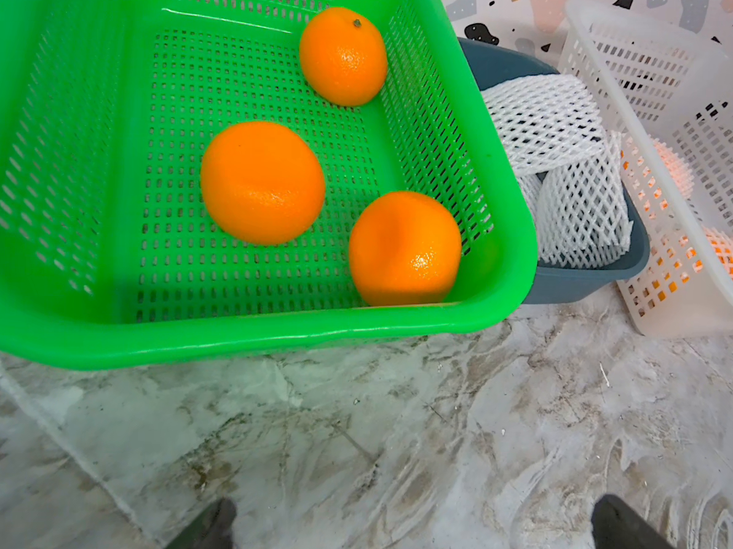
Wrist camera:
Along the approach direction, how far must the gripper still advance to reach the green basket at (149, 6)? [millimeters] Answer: That'd be 336 millimeters.
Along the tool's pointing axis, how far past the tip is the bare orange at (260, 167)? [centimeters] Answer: 17.7 centimeters more.
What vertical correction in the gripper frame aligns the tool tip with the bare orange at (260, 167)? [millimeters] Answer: Move 38 millimeters up.
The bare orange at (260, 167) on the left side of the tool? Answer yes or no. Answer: Yes.
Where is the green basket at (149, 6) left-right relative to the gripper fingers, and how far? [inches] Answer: 8.4 inches to the left or so.
